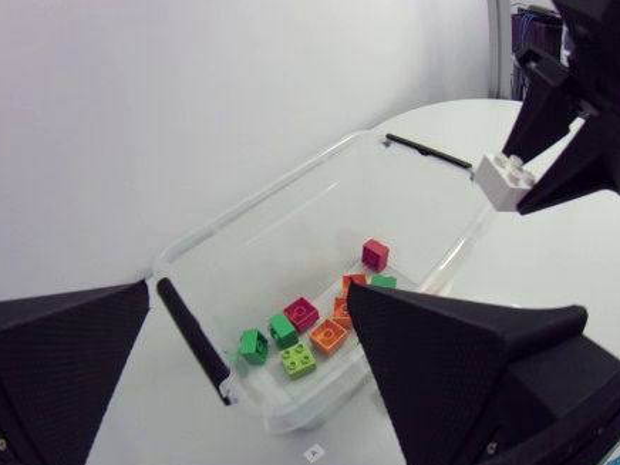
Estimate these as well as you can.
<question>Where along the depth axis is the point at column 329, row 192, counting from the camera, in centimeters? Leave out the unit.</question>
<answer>36.3</answer>
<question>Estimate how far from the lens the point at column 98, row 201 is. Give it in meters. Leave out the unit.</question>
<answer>0.386</answer>
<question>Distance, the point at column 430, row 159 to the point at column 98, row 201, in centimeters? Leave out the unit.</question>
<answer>43.2</answer>
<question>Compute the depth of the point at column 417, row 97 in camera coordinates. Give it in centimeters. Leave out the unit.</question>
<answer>87.3</answer>
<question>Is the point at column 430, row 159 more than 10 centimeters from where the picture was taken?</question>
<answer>yep</answer>
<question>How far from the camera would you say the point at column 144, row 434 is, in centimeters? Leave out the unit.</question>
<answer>29.2</answer>
